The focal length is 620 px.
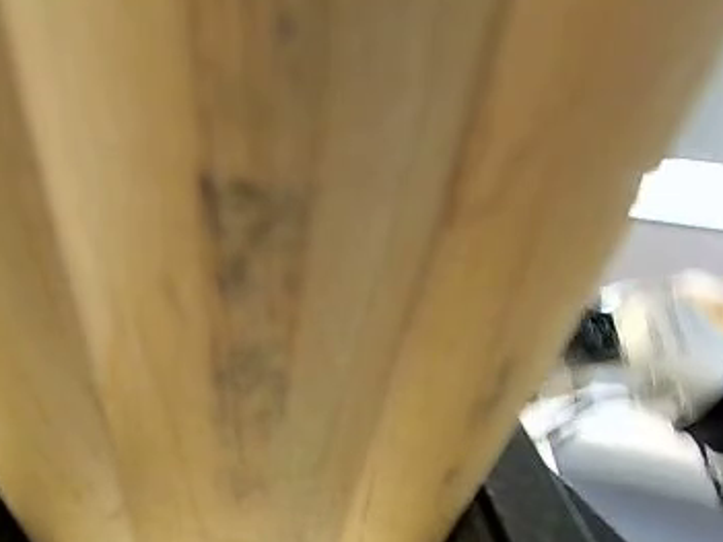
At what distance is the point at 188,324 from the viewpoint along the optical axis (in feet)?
0.131

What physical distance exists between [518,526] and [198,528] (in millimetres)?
30

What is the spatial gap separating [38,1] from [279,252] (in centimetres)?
1.8

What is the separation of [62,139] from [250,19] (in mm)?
12

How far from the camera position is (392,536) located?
2.38 inches

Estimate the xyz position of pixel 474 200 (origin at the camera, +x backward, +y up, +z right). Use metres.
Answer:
(-0.040, 0.004, 0.007)

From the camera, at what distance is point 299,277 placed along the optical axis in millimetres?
40

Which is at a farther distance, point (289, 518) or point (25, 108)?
point (289, 518)

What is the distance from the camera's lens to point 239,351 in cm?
4.2

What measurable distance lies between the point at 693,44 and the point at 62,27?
1.32 inches

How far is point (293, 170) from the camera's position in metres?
0.035

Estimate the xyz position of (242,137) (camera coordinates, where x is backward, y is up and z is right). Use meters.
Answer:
(-0.034, 0.007, -0.006)

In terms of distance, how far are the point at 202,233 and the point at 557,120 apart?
21 mm

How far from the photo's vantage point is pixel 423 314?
4.5 centimetres

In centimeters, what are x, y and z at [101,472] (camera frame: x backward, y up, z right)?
(-4.9, -1.7, -2.2)

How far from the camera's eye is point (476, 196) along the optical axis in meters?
0.040

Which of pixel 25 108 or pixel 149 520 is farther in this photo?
pixel 149 520

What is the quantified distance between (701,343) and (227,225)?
0.416 meters

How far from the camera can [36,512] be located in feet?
0.176

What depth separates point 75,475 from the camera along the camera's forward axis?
1.96 inches
